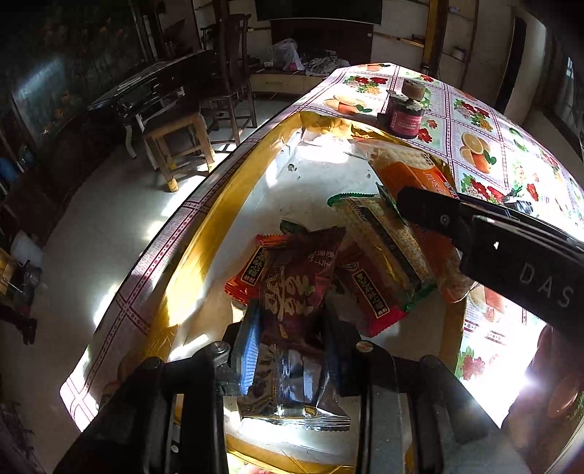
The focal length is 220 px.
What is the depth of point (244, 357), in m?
0.08
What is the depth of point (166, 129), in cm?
104.1
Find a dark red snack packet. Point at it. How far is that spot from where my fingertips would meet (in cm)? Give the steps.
Where the fingertips would meet: at (290, 304), depth ≈ 13.1 cm
Dark red snack packet: at (295, 285), depth ≈ 10.5 cm
Ahead = object depth - fingertip depth = 10.5 - 13.1 = -2.6 cm
Right of the fingertips ≈ 0.2 cm
Down from the fingertips ≈ -1.6 cm
Straight-line distance = √(ahead² + right² + down²) = √((-2.6)² + 0.2² + (-1.6)²) = 3.1 cm
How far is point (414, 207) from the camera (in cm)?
10.4
